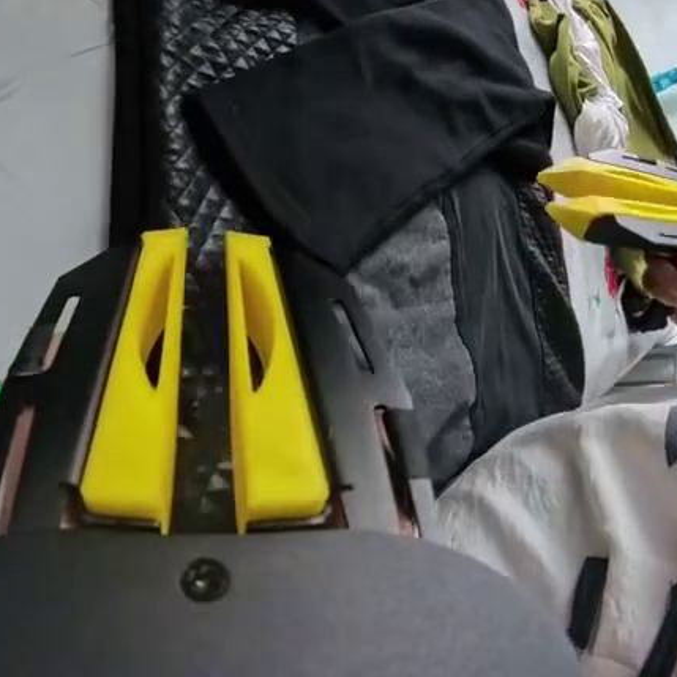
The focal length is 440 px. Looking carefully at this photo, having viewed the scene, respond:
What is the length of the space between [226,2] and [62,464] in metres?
0.312

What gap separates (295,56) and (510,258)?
1.072 feet

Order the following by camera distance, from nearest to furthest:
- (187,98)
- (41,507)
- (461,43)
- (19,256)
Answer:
(41,507)
(19,256)
(187,98)
(461,43)

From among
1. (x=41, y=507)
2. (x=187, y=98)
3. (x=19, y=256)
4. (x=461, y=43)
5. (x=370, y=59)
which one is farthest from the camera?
(x=461, y=43)

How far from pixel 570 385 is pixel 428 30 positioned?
1.531 ft

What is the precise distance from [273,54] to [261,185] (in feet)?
0.352

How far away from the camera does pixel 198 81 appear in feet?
0.743

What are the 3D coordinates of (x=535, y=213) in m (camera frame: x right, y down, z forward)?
(0.258, -0.144, 0.538)

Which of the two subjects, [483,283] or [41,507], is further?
[483,283]

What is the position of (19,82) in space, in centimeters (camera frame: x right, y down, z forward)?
(-16.9, -13.5, 16.9)

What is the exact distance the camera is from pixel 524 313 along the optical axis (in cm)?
50.4

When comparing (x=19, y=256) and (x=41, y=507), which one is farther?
(x=19, y=256)

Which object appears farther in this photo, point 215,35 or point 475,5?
point 475,5

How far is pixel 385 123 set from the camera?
1.118 feet

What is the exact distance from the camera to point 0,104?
0.164 metres

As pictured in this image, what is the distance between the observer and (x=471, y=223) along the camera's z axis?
43.1 centimetres

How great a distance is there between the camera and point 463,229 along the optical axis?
420mm

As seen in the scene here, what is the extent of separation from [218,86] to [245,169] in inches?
2.26

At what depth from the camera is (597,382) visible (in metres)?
0.768

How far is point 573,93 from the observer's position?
0.736m

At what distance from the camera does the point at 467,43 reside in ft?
1.368

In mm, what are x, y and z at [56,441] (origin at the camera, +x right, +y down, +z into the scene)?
(-45, 19, 64)

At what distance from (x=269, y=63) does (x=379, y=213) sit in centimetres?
13.8
